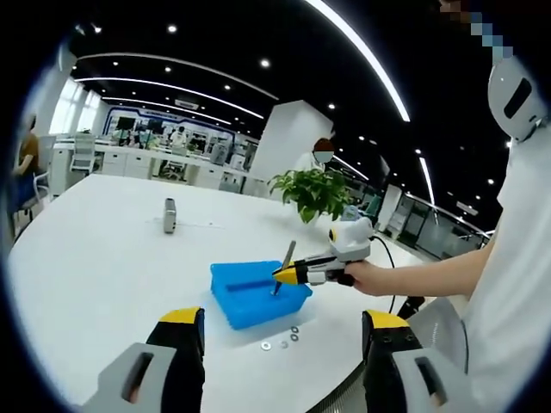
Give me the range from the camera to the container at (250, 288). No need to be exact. Estimated at 35 cm.
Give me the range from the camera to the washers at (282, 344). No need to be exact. Estimated at 24 cm.
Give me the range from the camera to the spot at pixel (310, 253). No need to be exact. Estimated at 65 cm.
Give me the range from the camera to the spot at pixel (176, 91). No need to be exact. Estimated at 317 cm.
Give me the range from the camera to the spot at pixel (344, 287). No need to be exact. Estimated at 49 cm.
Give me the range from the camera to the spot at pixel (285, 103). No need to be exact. Estimated at 300 cm.
